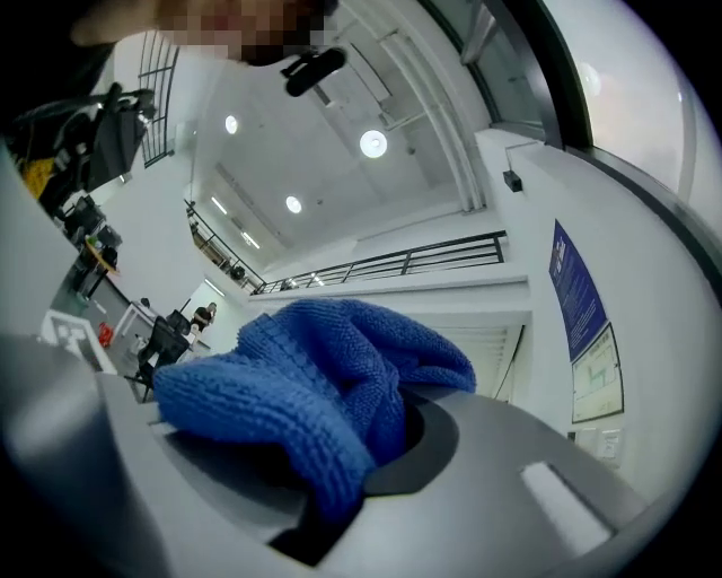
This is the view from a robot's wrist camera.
Of the two, the surface at (469, 222) and the surface at (399, 278), which is closest to the camera? surface at (399, 278)
Of the two, the surface at (209, 252) and the surface at (316, 167), which is closest to the camera? surface at (316, 167)
Of the two, the surface at (274, 359) and the surface at (214, 233), which is closest to the camera? surface at (274, 359)
distance camera the surface at (269, 274)
(Unit: m) Digits only. 5.93
